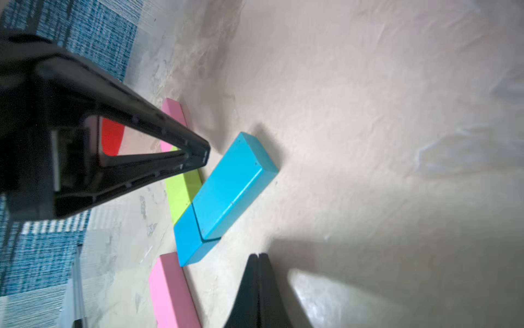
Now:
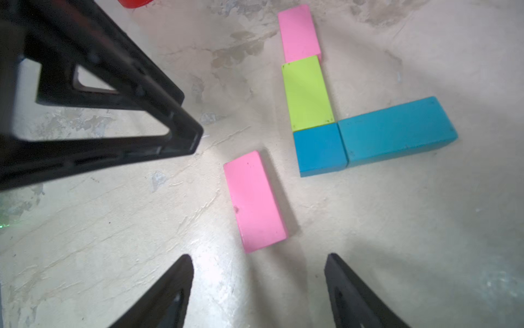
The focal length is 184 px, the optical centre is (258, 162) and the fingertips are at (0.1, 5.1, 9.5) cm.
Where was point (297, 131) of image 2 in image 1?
[175, 224]
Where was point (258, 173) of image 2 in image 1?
[162, 281]
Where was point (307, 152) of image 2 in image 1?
[180, 243]
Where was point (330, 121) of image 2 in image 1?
[188, 203]
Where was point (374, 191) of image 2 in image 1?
[243, 253]
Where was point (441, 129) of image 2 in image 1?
[251, 168]
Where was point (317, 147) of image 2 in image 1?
[185, 235]
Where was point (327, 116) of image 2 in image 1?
[186, 199]
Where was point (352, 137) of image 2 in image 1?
[201, 213]
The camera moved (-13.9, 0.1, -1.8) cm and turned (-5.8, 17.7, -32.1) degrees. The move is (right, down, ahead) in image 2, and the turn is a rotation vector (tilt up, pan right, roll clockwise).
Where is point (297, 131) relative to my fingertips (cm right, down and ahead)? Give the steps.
In image 1: (175, 224)
Lens distortion: small
Without the rotation = (175, 224) rotated by (5.8, -17.7, 32.1) degrees = (76, 134)
Disparity in x = 76 - 297 = -221 px
Pixels from centre = 76 - 258 = -182 px
Depth = (focal length × move right - pixels from centre × move ahead) / disparity = (184 × (-13.9) - (-182) × (-1.8)) / (-221) = (-2557.6 - 327.6) / (-221) = -2885.2 / (-221) = 13.1 cm
Right of the camera = (x - centre x) × depth / focal length = (297 - 258) × 13.1 / 184 = 2.8 cm
Down from the camera = (y - centre y) × depth / focal length = (131 - 162) × 13.1 / 184 = -2.2 cm
From the fingertips = (right, down, depth) - fingertips = (2.8, -2.2, 13.1) - (0.1, 5.1, 9.5) = (2.7, -7.3, 3.6) cm
Is that point where the fingertips would close? no
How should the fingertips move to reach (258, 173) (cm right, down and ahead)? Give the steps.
In image 1: (162, 281)
Lens distortion: small
Without the rotation = (162, 281) rotated by (5.8, -17.7, 32.1) degrees = (19, 186)
Disparity in x = 19 - 258 = -239 px
Pixels from centre = 19 - 258 = -239 px
Depth = (focal length × move right - pixels from centre × move ahead) / disparity = (184 × (-13.9) - (-239) × (-1.8)) / (-239) = (-2557.6 - 430.2) / (-239) = -2987.8 / (-239) = 12.5 cm
Right of the camera = (x - centre x) × depth / focal length = (258 - 258) × 12.5 / 184 = 0.0 cm
Down from the camera = (y - centre y) × depth / focal length = (173 - 162) × 12.5 / 184 = 0.7 cm
From the fingertips = (right, down, depth) - fingertips = (0.0, 0.7, 12.5) - (0.1, 5.1, 9.5) = (-0.1, -4.4, 3.0) cm
Is that point where the fingertips would close? no
